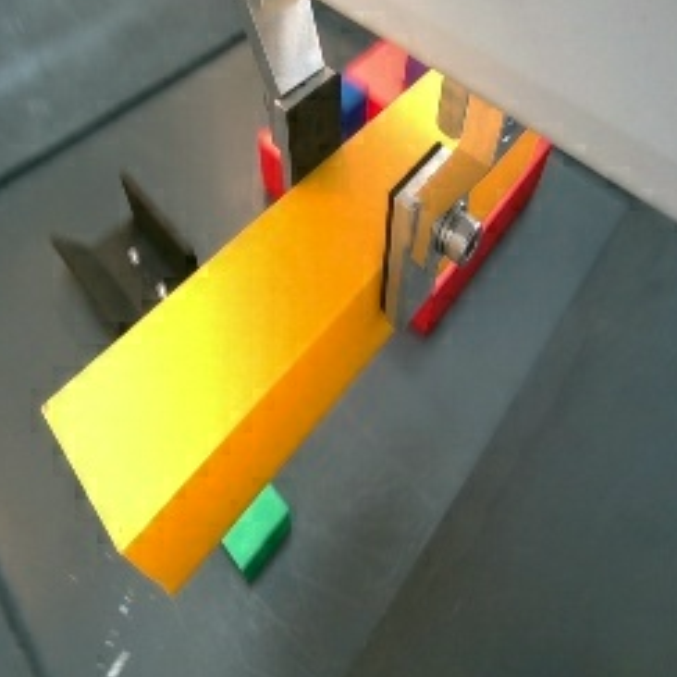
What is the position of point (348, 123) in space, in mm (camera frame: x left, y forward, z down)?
(-9, 406, -151)

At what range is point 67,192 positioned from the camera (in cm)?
49.2

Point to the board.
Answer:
(495, 212)

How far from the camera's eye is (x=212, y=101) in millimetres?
578

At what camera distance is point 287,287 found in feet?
0.44

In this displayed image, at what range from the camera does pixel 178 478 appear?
0.11 metres

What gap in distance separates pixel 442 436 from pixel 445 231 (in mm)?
275

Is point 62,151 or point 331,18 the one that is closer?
point 62,151

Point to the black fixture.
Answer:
[126,245]

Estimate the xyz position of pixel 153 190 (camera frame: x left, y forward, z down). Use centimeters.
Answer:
(21.3, 49.7, -12.9)

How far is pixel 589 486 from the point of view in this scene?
274mm

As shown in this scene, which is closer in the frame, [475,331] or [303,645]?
[303,645]

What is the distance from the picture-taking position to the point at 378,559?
12.86 inches

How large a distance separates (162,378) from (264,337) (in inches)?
1.17

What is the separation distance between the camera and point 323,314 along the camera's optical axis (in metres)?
0.13

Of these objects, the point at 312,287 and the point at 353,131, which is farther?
the point at 353,131

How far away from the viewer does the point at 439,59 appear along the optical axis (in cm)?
7.4

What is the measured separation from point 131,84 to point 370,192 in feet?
1.79

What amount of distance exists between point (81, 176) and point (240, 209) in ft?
0.64
